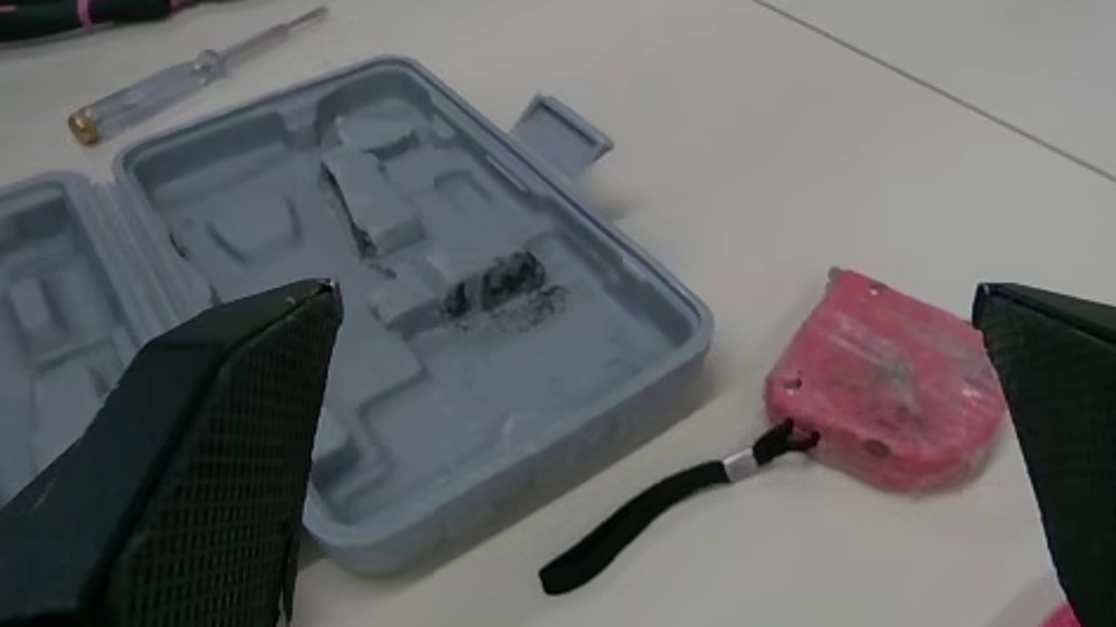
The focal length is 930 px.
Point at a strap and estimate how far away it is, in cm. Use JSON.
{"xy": [576, 566], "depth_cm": 21.7}
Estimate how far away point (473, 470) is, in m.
0.220
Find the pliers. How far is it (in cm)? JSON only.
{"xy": [43, 5], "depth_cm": 43.3}
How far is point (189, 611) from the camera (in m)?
0.066
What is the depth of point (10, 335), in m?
0.277
